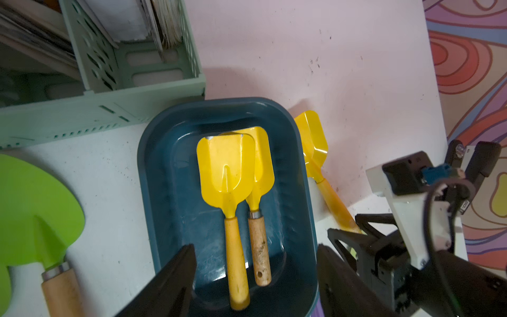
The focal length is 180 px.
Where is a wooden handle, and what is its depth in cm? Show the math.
Position in the image: (256, 223)
Edges: (255, 219), (264, 285)
Span in the image = √((264 - 255)² + (285 - 219)²) = 67 px
Real span ≈ 8.0 cm
Depth = focal length · real span / span in the image = 180 · 8.0 / 67 = 21.5 cm
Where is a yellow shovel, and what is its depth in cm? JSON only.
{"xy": [226, 153], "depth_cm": 21.4}
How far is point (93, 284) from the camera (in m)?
0.194
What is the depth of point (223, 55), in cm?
24.4
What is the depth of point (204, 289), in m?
0.226
